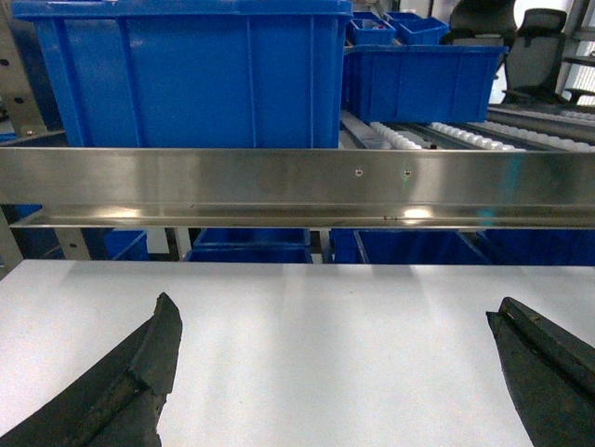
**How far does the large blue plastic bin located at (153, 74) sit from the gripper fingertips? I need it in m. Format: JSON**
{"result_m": 0.407}

